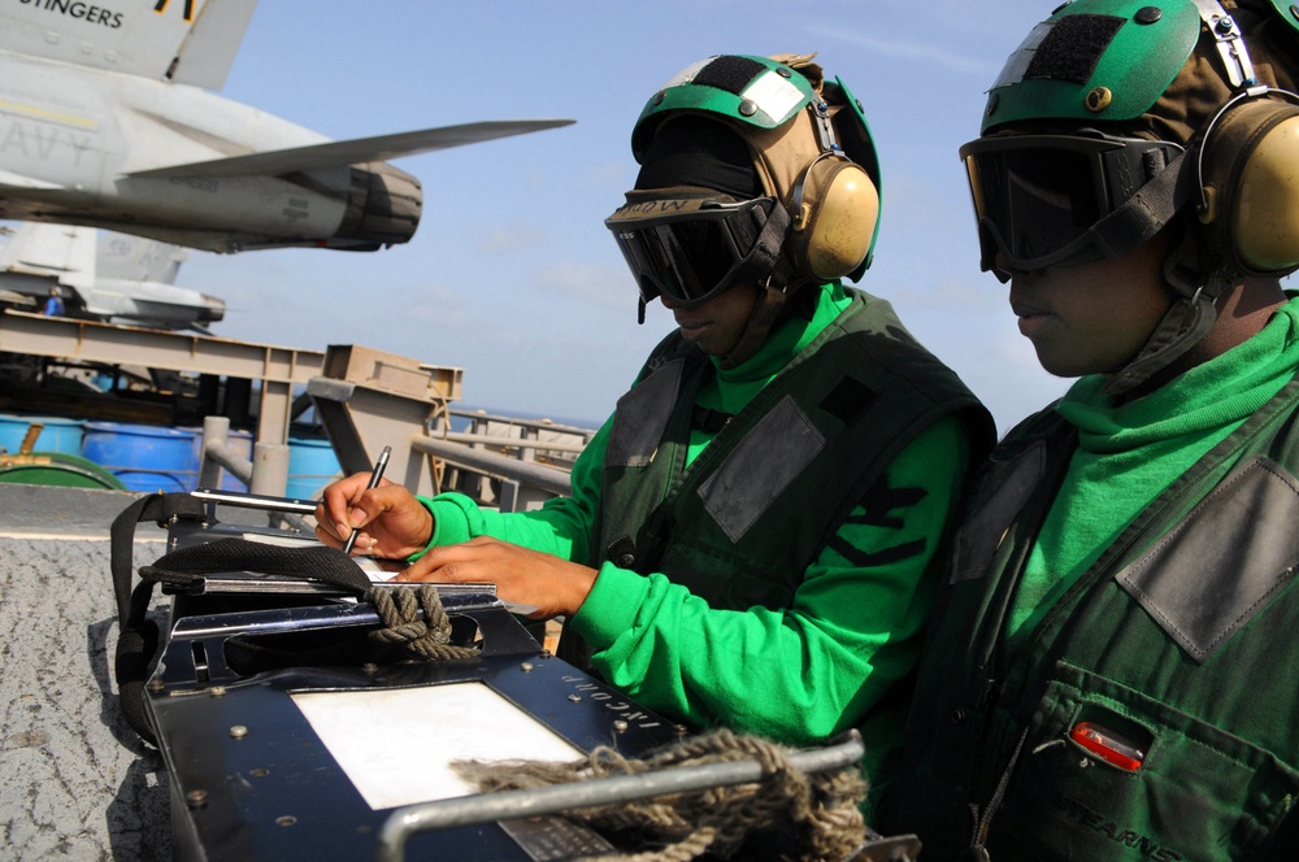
**Estimate the ear protection cup at (832,217)'s real width, not how big it looks in the image.**
0.09 m wide.

**Please tell me how long the ear protection cup at (832,217) is.**
Estimated 0.13 m.

**Of the braided rope at (411,623) and the ear protection cup at (832,217), which one is farther from the camera?**
The ear protection cup.

